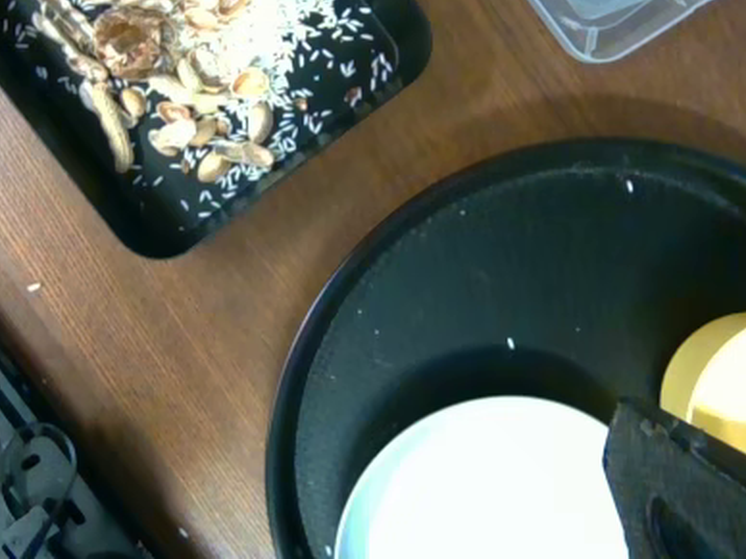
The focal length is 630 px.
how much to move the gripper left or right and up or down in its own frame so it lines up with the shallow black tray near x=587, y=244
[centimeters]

right by 15.8 cm and down by 9.8 cm

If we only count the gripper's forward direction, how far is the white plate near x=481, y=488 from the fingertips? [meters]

0.182 m

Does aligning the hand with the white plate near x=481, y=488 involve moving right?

yes

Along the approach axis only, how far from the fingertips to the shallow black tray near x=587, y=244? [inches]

9.4 in

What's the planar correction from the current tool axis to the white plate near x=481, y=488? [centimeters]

right by 9.9 cm and down by 22.7 cm

